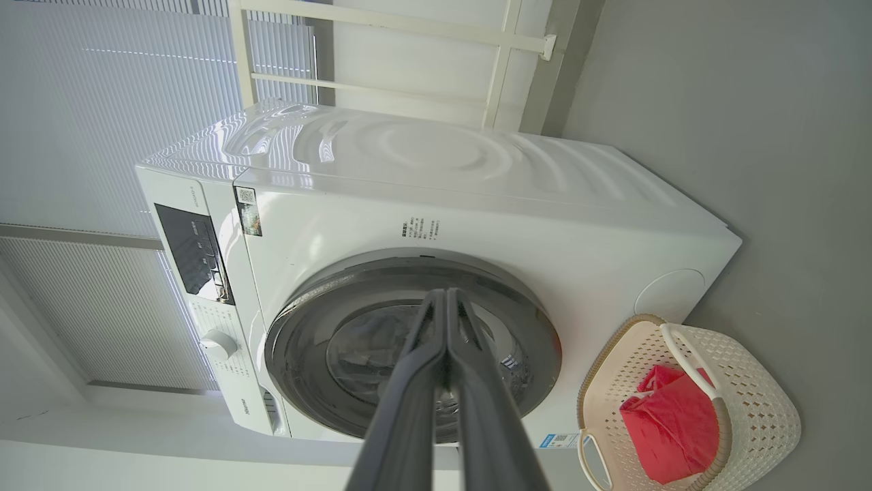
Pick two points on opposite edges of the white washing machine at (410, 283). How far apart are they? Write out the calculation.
Physical span ≈ 75.6 cm
Edges: (171, 255), (685, 316)
Span in pixels = sqrt((685 - 171)^2 + (316 - 255)^2) = 518 px
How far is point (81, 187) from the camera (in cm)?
129.7
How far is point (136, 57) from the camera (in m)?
1.082
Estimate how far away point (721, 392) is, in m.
0.370
